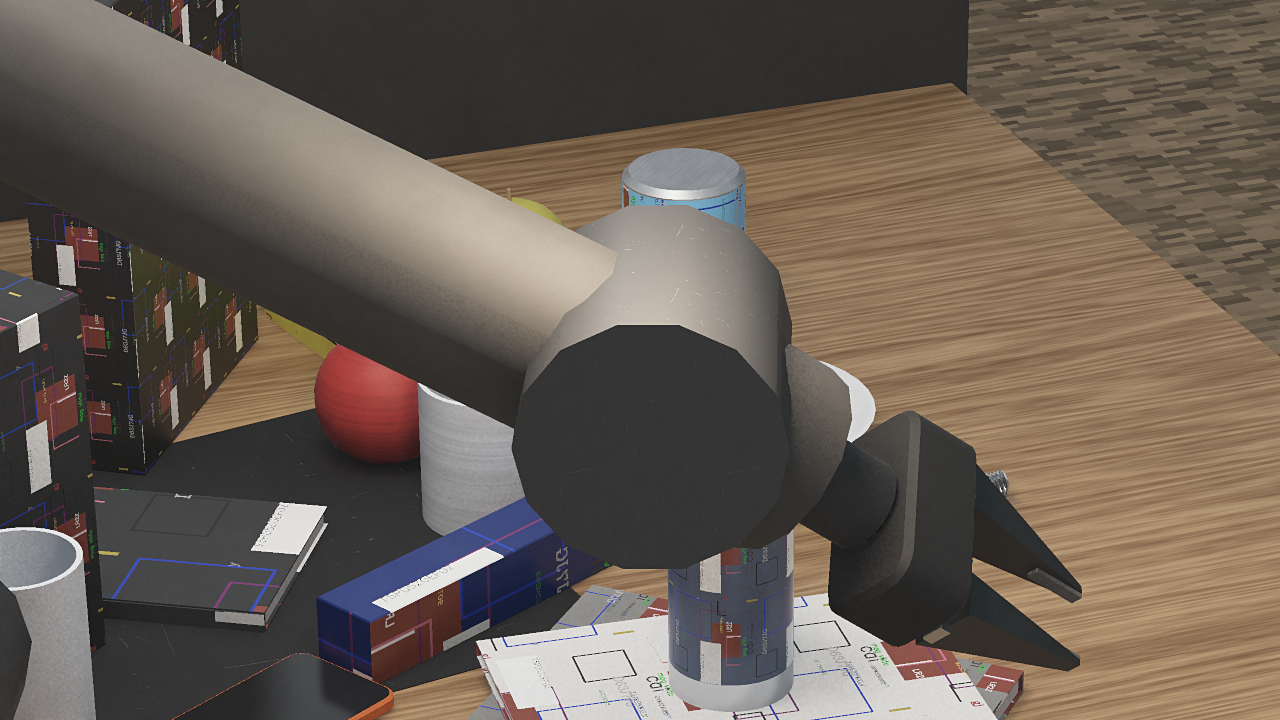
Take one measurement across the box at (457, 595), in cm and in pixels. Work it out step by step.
Actual size ≈ 5.3 cm
Endpoints: (431, 542), (476, 633)
Size in pixels = √((476 - 431)² + (633 - 542)²) = 102 px
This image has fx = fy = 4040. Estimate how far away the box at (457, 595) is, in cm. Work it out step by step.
Distance from the camera = focal length · actual size / size in pixels = 4040 · 5.3 / 102 = 209.9 cm
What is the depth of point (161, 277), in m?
2.283
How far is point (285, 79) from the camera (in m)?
2.653
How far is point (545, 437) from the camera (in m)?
1.595
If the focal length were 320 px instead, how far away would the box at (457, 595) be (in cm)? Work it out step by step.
Distance from the camera = focal length · actual size / size in pixels = 320 · 5.3 / 102 = 16.6 cm
